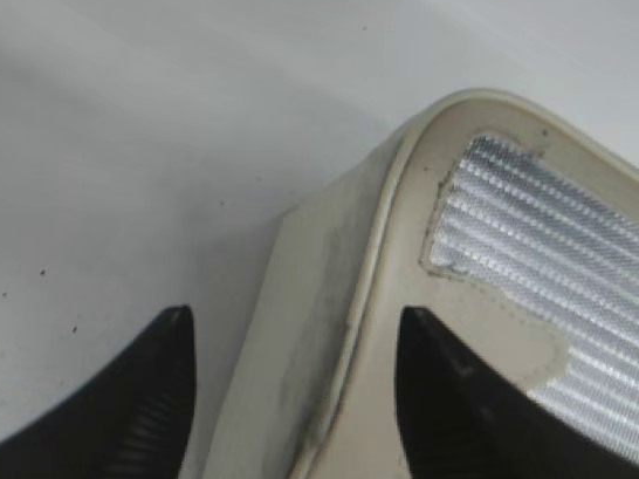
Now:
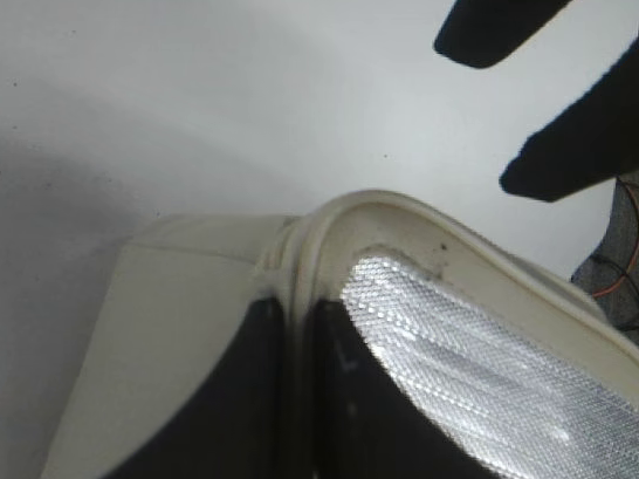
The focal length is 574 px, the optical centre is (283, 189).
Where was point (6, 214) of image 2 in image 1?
[262, 211]
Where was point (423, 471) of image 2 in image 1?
on the gripper
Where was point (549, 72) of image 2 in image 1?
out of view
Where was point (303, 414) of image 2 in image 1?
on the gripper
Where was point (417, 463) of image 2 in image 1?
on the gripper
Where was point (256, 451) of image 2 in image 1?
on the gripper
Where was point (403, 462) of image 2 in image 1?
on the gripper
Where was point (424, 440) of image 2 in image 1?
on the gripper
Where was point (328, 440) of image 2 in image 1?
on the gripper
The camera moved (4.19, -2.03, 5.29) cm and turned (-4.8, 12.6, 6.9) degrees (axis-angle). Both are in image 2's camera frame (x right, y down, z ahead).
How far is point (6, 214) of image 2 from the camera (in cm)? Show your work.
Same point in image 1: (262, 211)
Lens distortion: small
With the camera's turn undone = (262, 211) rotated by (4.8, -12.6, -6.9) degrees = (133, 173)
Disparity in x = 133 - 6 = 127 px
Pixels from centre = 133 - 283 = -150 px
Depth = (focal length * move right - pixels from centre * move ahead) / disparity = (574 * 4.19 - (-150) * 5.29) / 127 = (2405.06 - (-793.5)) / 127 = 3198.56 / 127 = 25.2 cm
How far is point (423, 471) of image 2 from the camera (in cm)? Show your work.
Same point in image 1: it moves with the camera, so can't triangulate
Depth ≈ 6.5 cm
